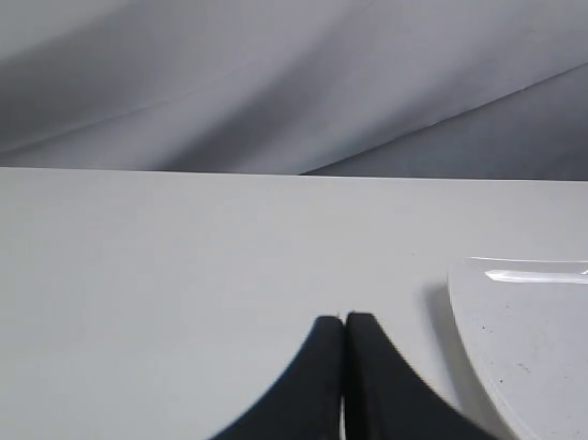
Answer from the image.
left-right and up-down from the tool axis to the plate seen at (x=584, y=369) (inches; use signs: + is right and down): [6.9, 6.1]
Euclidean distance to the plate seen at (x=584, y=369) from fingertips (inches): 12.7
